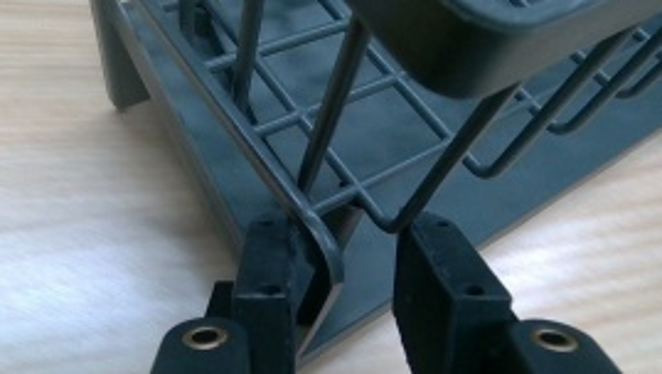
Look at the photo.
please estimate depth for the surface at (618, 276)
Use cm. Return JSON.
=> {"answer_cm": 17.0}
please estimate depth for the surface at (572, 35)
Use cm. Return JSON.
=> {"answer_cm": 5.7}
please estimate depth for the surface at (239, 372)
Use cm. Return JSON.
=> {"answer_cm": 5.9}
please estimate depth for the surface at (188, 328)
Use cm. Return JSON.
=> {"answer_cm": 6.7}
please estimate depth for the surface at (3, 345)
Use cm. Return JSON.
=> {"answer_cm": 11.4}
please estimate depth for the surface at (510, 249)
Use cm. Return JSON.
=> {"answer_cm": 16.5}
